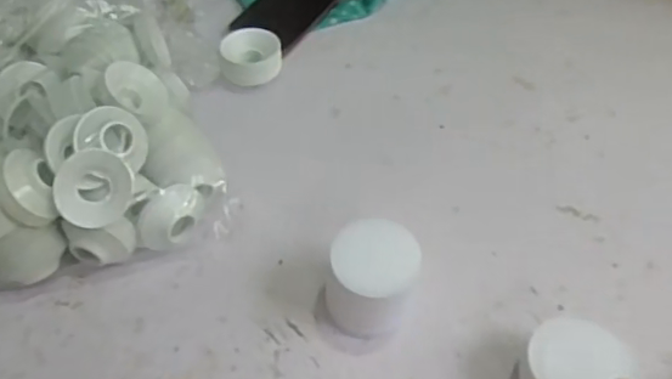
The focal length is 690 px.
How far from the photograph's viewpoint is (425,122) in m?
0.646

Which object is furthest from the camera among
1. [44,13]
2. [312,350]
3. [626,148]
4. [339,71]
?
[339,71]

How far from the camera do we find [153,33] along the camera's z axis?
24.18 inches

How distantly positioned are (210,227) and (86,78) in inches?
6.20

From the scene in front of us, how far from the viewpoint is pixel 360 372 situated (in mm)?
492

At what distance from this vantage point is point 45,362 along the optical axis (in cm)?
49.7

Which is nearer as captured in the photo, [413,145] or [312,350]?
[312,350]

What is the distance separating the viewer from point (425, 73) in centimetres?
68.6

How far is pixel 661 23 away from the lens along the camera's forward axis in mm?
717

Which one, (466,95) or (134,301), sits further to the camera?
(466,95)

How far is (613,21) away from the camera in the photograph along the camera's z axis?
2.372 ft

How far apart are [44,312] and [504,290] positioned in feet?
1.144

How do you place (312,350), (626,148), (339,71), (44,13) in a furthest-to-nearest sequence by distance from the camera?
(339,71) > (626,148) > (44,13) > (312,350)

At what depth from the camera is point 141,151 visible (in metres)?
0.533

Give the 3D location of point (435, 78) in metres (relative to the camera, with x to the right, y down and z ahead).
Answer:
(0.095, -0.110, 0.681)

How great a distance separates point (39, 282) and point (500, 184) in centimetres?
38.3

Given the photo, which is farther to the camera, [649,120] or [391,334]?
[649,120]

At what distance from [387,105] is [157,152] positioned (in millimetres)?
231

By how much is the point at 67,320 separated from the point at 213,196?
145 millimetres

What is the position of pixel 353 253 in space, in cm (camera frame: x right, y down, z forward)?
(1.0, 4.1, 46.6)

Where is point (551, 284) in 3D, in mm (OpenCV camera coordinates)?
(158, 70, 536)

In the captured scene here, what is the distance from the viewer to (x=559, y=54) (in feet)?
2.277

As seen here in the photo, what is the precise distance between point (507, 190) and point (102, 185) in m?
0.329
